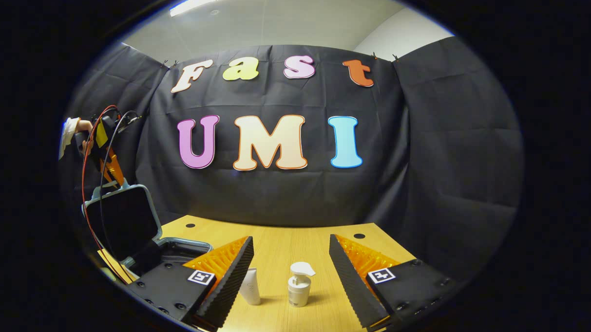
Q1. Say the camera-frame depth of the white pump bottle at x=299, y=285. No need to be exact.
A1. Its depth is about 21 centimetres.

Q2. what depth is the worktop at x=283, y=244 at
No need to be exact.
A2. Estimated at 57 centimetres.

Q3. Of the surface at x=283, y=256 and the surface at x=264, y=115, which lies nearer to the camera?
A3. The surface at x=283, y=256 is closest.

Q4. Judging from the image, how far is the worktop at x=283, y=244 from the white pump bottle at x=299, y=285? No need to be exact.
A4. About 39 centimetres, straight-line.

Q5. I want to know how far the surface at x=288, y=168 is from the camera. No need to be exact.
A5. Estimated at 75 centimetres.

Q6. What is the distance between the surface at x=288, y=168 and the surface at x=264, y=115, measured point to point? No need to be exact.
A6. Looks like 34 centimetres.

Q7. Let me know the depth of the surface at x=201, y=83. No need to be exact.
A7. About 74 centimetres from the camera.

